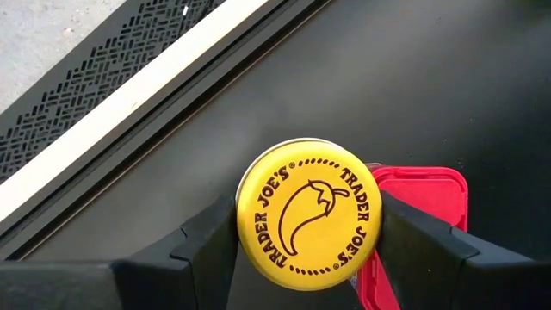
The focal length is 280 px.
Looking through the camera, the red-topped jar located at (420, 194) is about 116 millimeters away.
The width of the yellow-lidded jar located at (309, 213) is 47 millimeters.
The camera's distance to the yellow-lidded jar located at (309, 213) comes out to 87 millimeters.
